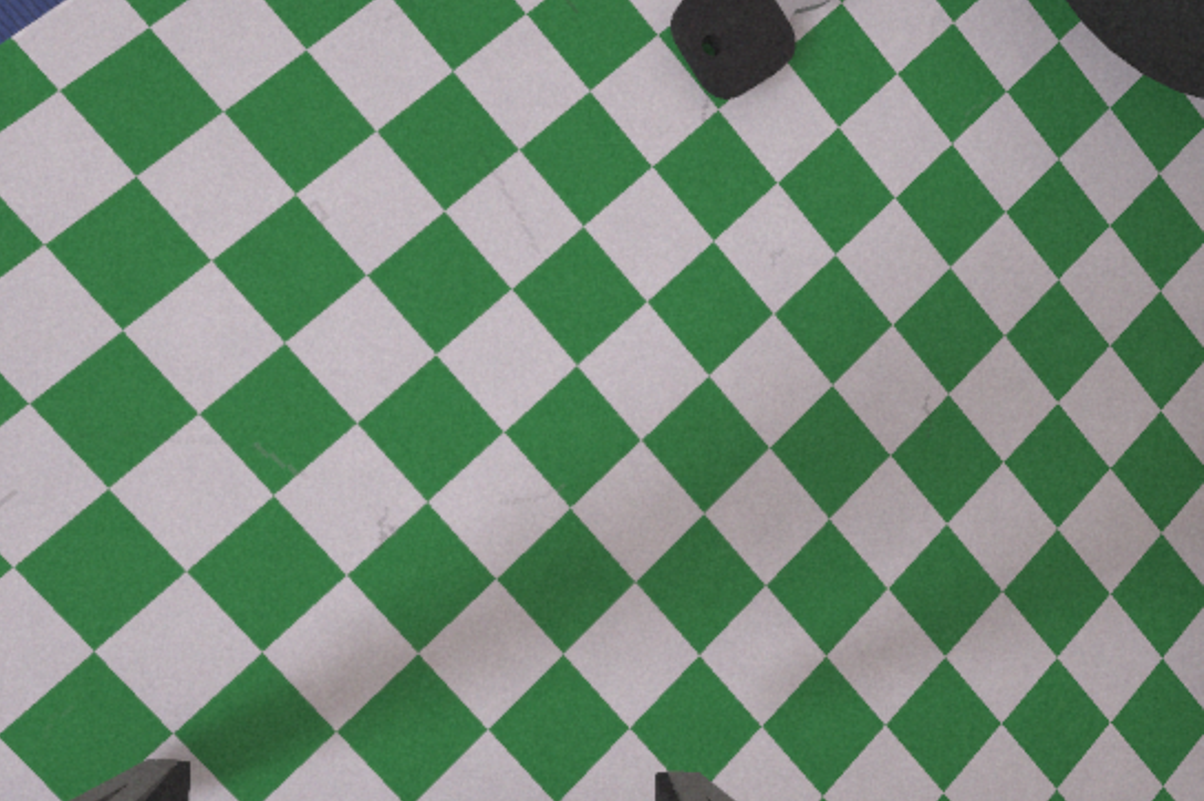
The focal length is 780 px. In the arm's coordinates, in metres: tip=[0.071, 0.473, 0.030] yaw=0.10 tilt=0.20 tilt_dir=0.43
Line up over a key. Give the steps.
Key: pixel (762, 16)
Where the gripper would land: (417, 764)
Gap right in the picture ≈ 0.059 m
Gap up in the picture ≈ 0.129 m
Picture right, in the arm's axes = (cos(yaw), sin(yaw)) = (cos(0.10), sin(0.10)) = (0.995, 0.100)
Picture up, in the arm's axes = (-sin(yaw), cos(yaw)) = (-0.100, 0.995)
Move = gap right * picture right + gap up * picture up = 0.059 * (0.995, 0.100) + 0.129 * (-0.100, 0.995) = (0.046, 0.134) m
Target = tip + move = (0.071, 0.473) + (0.046, 0.134) = (0.117, 0.607) m
Distance to move = sqrt(0.046^2 + 0.134^2) = 0.142 m
Already lined up (within 0.02 m)? 0.142 >= 0.02, so no
